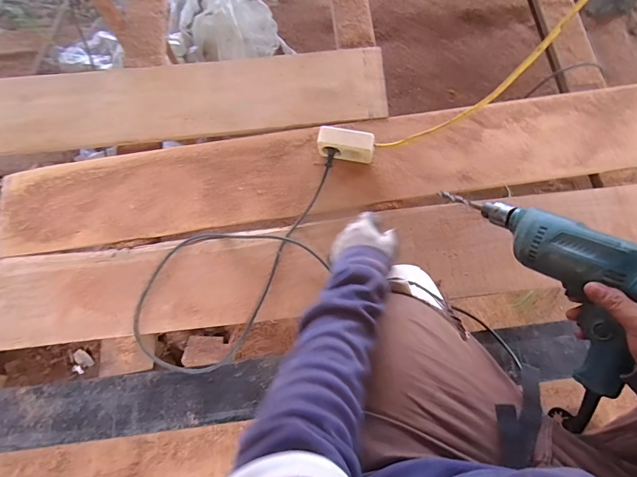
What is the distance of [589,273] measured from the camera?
37.5 centimetres

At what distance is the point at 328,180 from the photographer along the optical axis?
0.76 m

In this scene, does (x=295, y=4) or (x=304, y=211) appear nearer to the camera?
(x=304, y=211)

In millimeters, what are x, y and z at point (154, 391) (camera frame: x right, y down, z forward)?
(-279, 266, 690)

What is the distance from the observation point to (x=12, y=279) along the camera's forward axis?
2.541 feet

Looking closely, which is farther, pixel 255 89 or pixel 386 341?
pixel 255 89

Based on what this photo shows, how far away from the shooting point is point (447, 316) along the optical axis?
510mm

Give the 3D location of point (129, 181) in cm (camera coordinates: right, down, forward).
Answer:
(-38.8, -11.8, 84.0)

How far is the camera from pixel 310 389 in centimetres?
34.6

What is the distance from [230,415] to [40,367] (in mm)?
1456

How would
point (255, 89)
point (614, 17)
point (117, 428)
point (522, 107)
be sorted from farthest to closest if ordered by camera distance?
point (614, 17), point (255, 89), point (522, 107), point (117, 428)

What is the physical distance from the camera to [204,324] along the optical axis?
0.70 m

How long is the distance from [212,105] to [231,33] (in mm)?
1213

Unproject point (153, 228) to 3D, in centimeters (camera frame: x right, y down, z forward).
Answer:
(-31.8, -1.9, 78.6)

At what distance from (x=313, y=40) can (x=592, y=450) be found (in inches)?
95.30

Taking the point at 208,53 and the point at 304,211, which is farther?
the point at 208,53

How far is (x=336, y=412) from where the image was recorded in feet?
1.13

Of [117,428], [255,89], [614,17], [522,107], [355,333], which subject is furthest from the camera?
[614,17]

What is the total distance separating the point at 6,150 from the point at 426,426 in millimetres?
1034

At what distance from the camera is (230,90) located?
35.18 inches

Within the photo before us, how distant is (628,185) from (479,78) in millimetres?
1492

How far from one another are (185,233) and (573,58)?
0.95 metres

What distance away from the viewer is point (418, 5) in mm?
2171
